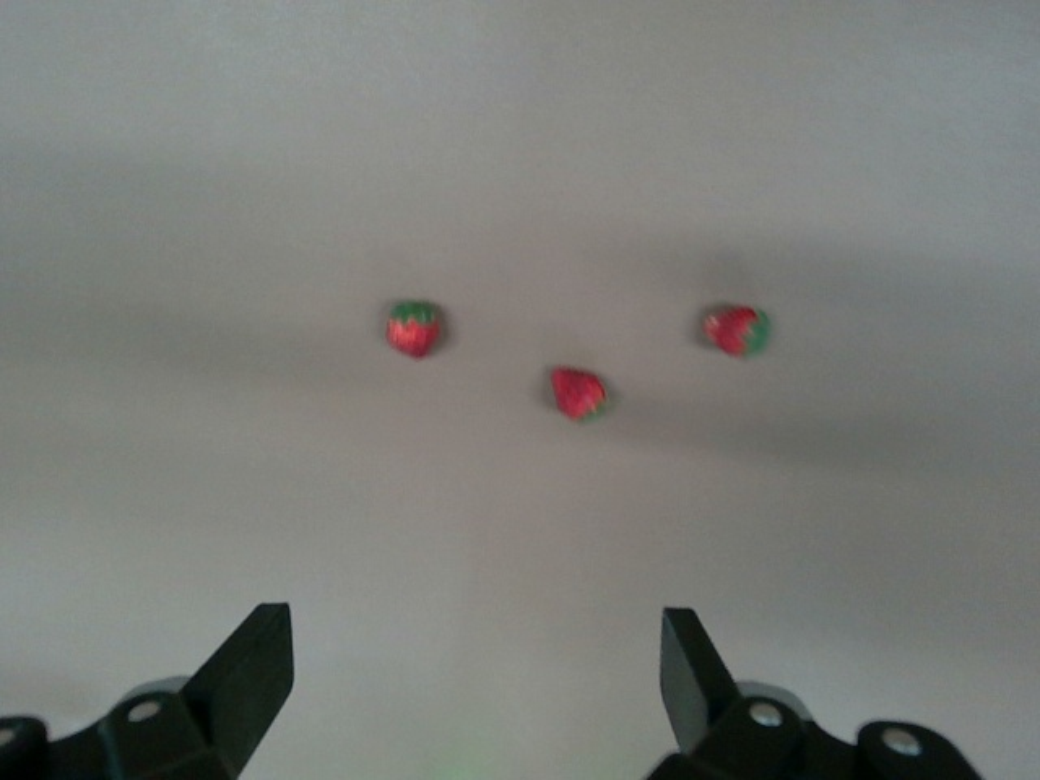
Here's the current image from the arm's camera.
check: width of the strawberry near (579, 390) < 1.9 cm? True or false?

False.

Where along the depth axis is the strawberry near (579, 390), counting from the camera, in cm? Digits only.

39.0

